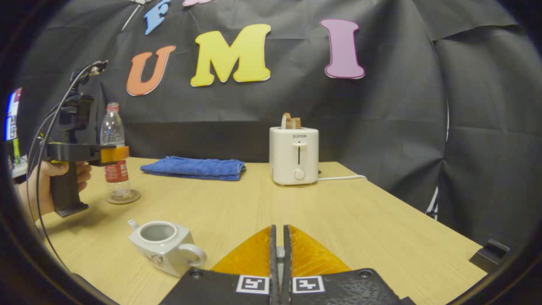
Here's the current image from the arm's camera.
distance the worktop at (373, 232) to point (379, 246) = 4.3 centimeters
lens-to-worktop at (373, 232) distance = 25.0 centimeters
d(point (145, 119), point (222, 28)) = 61.5 centimeters
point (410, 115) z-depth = 59.6 centimeters
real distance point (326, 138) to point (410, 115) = 37.3 centimeters
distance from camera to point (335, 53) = 63.2 centimeters
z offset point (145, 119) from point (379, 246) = 57.4 centimeters
